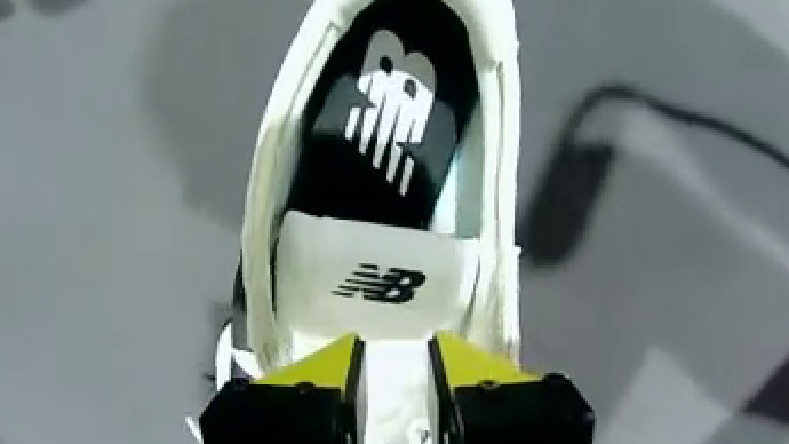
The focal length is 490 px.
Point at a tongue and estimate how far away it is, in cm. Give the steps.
Location: (373, 280)
Edges: (275, 269), (470, 298)
Size in pixels = √((470 − 275)² + (298 − 269)²) = 197 px
True size ≈ 5.6 cm
Depth = focal length × true size / size in pixels = 490 × 5.6 / 197 = 13.9 cm
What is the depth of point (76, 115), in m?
0.21
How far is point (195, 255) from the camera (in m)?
0.22
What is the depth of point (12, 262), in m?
0.20
